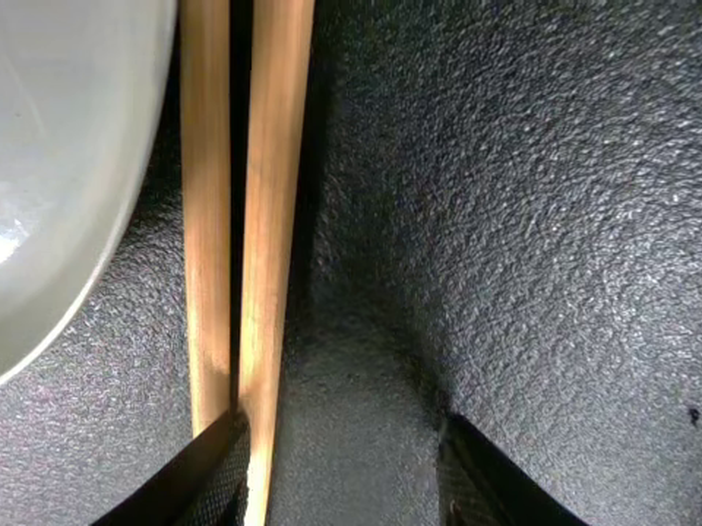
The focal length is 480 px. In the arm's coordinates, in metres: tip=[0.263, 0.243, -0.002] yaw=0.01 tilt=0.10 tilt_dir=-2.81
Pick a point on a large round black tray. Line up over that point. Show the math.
Large round black tray: at (550, 219)
Going straight down, the gripper lands at: (343, 408)
Offset right in the image ≈ 0.034 m
Offset up in the image ≈ 0.045 m
Image right, in the arm's axes = (cos(yaw), sin(yaw)) = (cos(0.01), sin(0.01)) = (1.000, 0.010)
Image up, in the arm's axes = (-sin(yaw), cos(yaw)) = (-0.010, 1.000)
Move = offset right · image right + offset up · image up = 0.034 · (1.000, 0.010) + 0.045 · (-0.010, 1.000) = (0.034, 0.045) m
New position = tip + move = (0.263, 0.243) + (0.034, 0.045) = (0.297, 0.288) m
Length of the move = √(0.034² + 0.045²) = 0.056 m
Lined up to begin with (within 0.02 m)? 0.056 ≥ 0.02, so no
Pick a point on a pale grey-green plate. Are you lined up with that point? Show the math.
Pale grey-green plate: at (9, 190)
Going straight down, the gripper lands at: (343, 408)
Offset right in the image ≈ -0.057 m
Offset up in the image ≈ 0.049 m
Image right, in the arm's axes = (cos(yaw), sin(yaw)) = (cos(0.01), sin(0.01)) = (1.000, 0.010)
Image up, in the arm's axes = (-sin(yaw), cos(yaw)) = (-0.010, 1.000)
Move = offset right · image right + offset up · image up = -0.057 · (1.000, 0.010) + 0.049 · (-0.010, 1.000) = (-0.057, 0.048) m
New position = tip + move = (0.263, 0.243) + (-0.057, 0.048) = (0.206, 0.291) m
Length of the move = √((-0.057)² + 0.048²) = 0.075 m
Lined up (within 0.02 m)? 0.075 ≥ 0.02, so no
